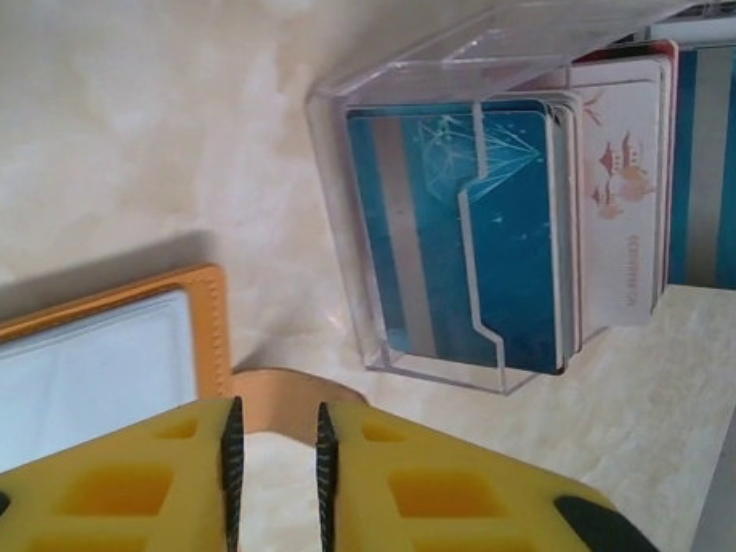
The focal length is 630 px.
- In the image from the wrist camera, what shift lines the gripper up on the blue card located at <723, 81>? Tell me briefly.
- Roughly 5.2in right and 0.9in up.
